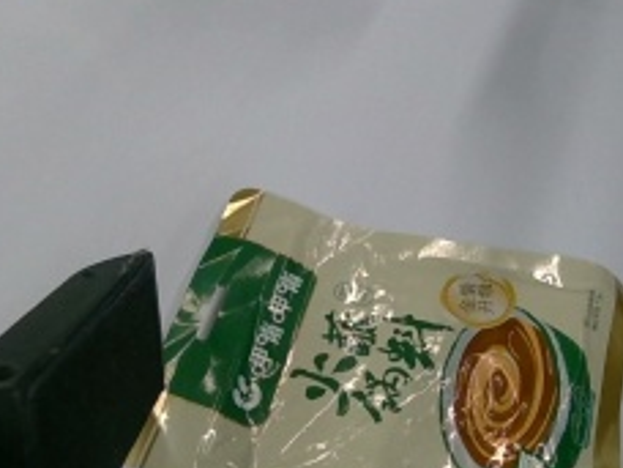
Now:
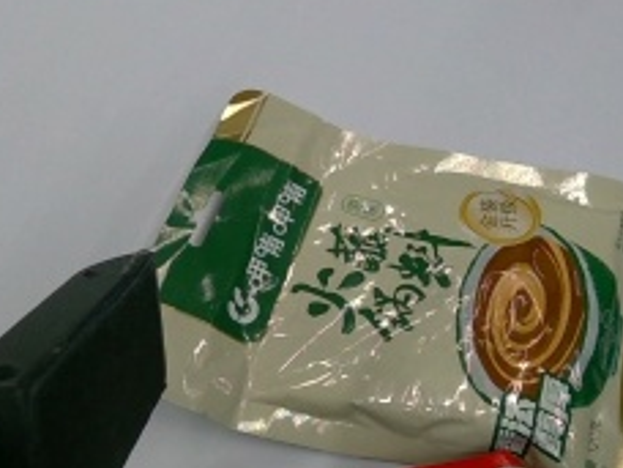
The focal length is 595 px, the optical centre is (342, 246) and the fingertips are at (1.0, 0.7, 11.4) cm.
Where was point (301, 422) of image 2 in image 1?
out of view
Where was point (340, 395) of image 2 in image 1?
out of view
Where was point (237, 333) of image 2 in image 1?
[243, 418]
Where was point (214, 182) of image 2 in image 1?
[217, 278]
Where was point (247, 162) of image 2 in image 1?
[246, 257]
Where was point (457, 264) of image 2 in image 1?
[440, 347]
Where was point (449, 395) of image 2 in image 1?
out of view
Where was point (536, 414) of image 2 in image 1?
out of view
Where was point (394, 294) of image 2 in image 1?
[384, 376]
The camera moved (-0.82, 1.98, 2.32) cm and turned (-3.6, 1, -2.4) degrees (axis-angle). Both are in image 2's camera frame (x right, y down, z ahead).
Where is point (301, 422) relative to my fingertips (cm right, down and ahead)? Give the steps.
In image 1: out of view, so can't triangulate
Depth: about 19.9 cm
Right of the camera = (x - centre x) * depth / focal length = (301 - 342) * 19.9 / 595 = -1.4 cm
Down from the camera = (y - centre y) * depth / focal length = (422 - 246) * 19.9 / 595 = 5.9 cm
From the fingertips = (right, down, depth) - fingertips = (-1.4, 5.9, 19.9) - (1.0, 0.7, 11.4) = (-2.4, 5.2, 8.5) cm
Between the fingers? no
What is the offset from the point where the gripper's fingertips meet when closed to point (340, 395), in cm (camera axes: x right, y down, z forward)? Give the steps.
In image 1: out of view, so can't triangulate
Depth: about 19.6 cm
Right of the camera = (x - centre x) * depth / focal length = (340 - 342) * 19.6 / 595 = -0.1 cm
Down from the camera = (y - centre y) * depth / focal length = (395 - 246) * 19.6 / 595 = 4.9 cm
From the fingertips = (right, down, depth) - fingertips = (-0.1, 4.9, 19.6) - (1.0, 0.7, 11.4) = (-1.1, 4.2, 8.2) cm
Between the fingers? no
